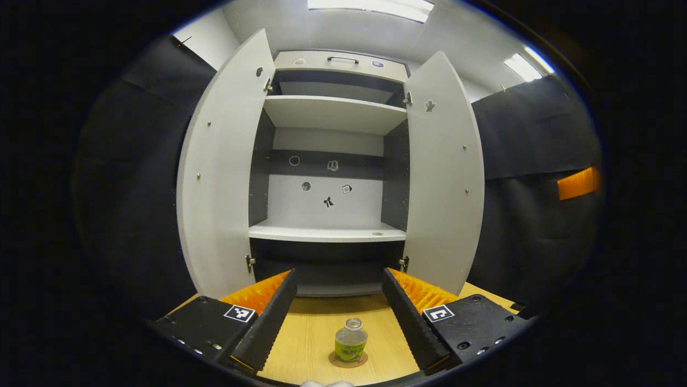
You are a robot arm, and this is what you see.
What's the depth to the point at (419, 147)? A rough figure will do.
43 cm
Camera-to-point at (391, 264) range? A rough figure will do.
54 cm
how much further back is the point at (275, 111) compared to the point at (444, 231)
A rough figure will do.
16 cm
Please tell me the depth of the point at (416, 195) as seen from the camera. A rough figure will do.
45 cm
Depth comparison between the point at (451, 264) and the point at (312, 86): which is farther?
The point at (312, 86)
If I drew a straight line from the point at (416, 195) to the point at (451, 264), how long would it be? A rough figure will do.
23 cm
